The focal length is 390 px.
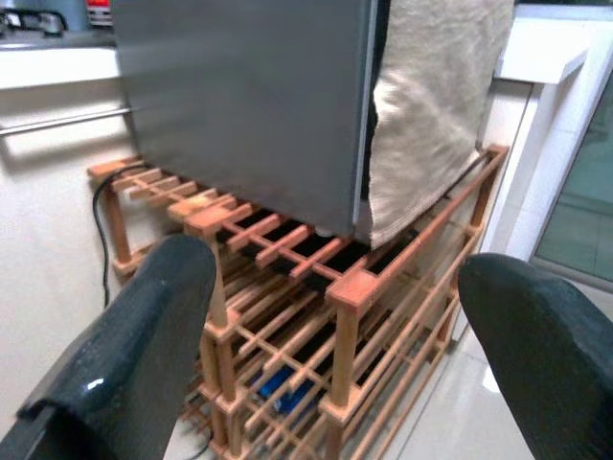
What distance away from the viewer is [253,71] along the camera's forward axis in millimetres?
404

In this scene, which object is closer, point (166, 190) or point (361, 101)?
point (361, 101)

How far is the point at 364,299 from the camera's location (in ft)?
1.185

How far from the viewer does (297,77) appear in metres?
0.374

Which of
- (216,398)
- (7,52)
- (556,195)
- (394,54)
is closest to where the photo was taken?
(394,54)

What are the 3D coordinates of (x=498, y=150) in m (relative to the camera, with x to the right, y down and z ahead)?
(0.341, -0.155, 0.733)

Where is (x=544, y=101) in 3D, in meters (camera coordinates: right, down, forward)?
(0.425, -0.248, 0.731)

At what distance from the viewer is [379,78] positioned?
0.328m

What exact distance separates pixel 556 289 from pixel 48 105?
618 millimetres

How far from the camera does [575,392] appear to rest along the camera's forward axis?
0.064m

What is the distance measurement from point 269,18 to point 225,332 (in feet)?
1.288

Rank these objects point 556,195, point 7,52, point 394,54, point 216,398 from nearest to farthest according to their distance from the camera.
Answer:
point 394,54 → point 7,52 → point 216,398 → point 556,195

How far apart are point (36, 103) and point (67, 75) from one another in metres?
0.053

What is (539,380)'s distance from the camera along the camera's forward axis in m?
0.072

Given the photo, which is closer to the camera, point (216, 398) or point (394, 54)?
point (394, 54)

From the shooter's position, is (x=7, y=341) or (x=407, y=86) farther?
(x=7, y=341)

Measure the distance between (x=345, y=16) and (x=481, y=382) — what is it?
0.958m

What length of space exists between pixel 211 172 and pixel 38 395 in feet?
1.607

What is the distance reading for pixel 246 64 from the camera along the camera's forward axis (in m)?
0.406

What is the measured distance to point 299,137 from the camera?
0.405m

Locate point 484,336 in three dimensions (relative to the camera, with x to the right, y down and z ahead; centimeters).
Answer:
(3.9, 2.4, 9.2)

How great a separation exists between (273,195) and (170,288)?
40.1 centimetres

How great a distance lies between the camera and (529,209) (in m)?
1.192
